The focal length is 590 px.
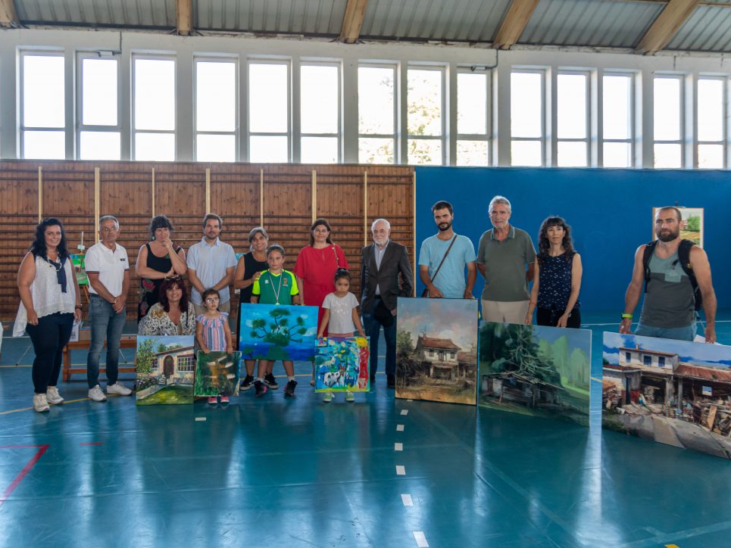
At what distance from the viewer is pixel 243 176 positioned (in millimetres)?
12076

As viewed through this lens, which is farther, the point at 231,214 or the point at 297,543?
the point at 231,214

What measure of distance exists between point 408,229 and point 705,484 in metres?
9.48

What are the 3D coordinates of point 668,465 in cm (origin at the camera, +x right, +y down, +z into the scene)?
(193, 122, 373)

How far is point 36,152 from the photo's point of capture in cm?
1192

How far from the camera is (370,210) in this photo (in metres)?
12.4

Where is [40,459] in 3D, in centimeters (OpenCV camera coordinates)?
(-212, 121, 385)

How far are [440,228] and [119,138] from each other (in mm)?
9055

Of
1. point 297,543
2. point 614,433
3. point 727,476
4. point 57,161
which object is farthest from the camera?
point 57,161

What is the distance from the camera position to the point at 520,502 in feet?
10.4

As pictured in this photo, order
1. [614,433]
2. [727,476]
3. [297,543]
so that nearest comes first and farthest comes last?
1. [297,543]
2. [727,476]
3. [614,433]

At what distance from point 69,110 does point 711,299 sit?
12.0 meters

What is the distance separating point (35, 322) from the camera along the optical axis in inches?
188

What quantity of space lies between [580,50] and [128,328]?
1138 centimetres

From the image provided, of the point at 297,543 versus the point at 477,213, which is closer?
the point at 297,543

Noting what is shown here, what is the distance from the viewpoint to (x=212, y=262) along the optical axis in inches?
220

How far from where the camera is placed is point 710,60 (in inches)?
549

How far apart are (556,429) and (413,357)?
1.40m

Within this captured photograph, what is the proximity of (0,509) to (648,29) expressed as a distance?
14923 mm

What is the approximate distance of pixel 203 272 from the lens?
18.4 ft

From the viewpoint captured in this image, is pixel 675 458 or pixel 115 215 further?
pixel 115 215

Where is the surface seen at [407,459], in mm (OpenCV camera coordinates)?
(279, 1216, 3859)

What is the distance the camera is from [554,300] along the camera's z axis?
15.8ft
